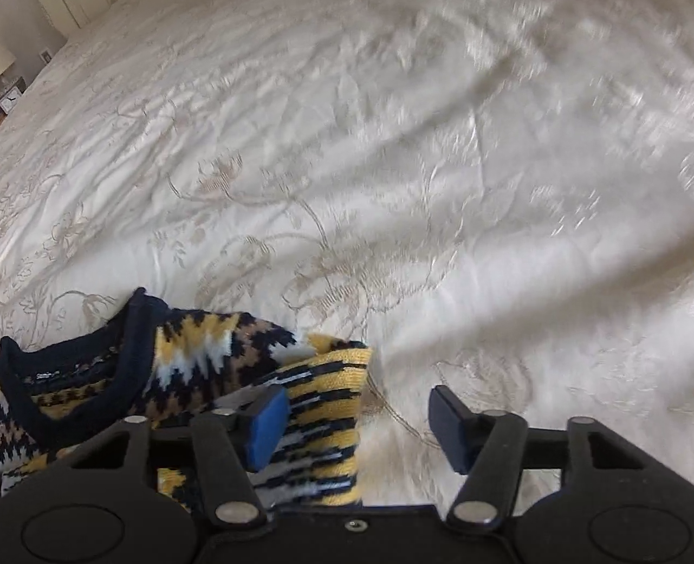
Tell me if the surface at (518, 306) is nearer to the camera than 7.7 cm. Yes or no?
no
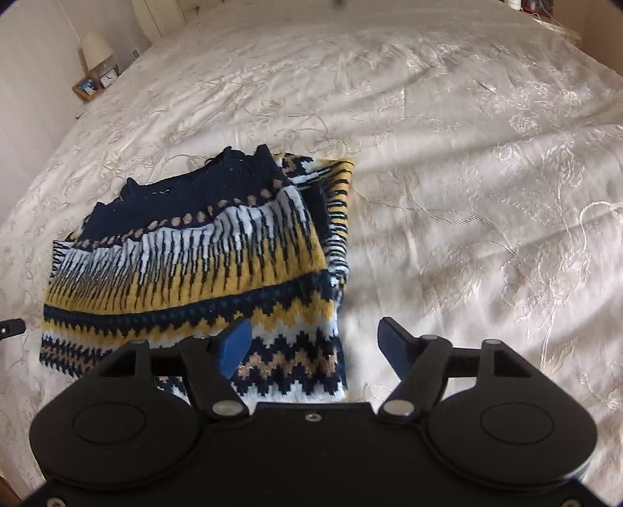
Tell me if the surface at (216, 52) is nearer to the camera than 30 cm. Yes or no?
no
